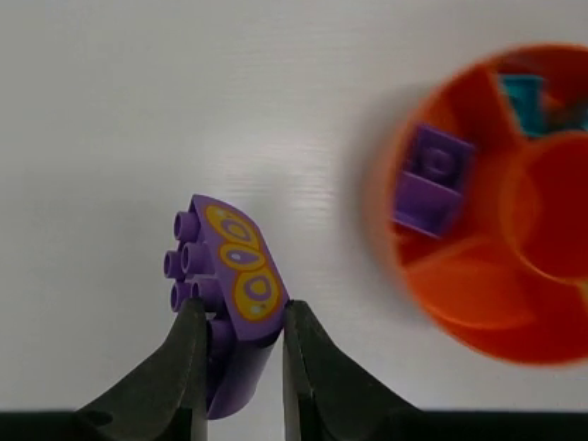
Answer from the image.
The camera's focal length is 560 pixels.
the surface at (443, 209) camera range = 11 in.
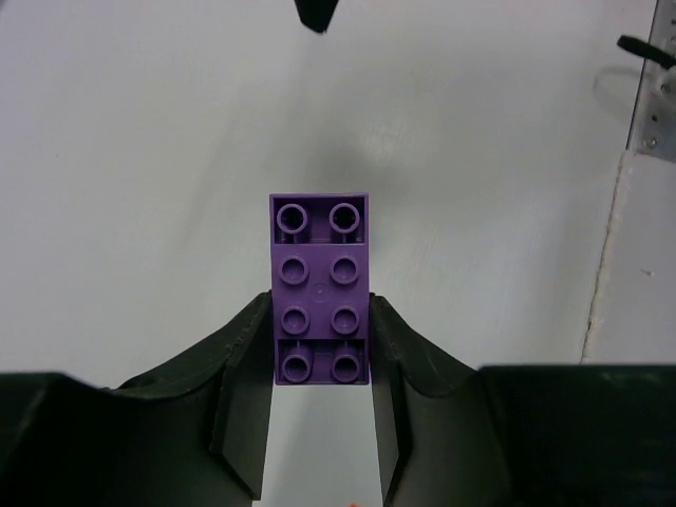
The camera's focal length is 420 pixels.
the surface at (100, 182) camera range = 17 in.
